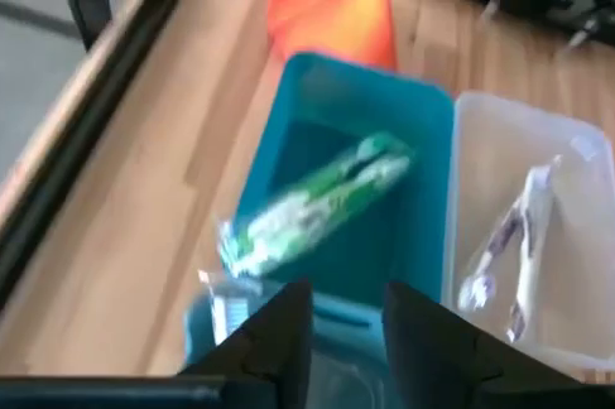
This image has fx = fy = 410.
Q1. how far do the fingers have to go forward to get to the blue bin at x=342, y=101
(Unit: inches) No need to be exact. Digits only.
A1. 10

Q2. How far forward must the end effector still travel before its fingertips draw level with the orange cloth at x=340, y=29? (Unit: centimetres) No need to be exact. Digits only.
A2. 27

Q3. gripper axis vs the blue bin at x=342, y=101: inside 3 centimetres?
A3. No.

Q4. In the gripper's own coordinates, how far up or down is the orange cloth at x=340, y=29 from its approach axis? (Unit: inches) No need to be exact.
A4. up: 4

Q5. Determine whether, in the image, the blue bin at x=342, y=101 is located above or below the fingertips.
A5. Above.

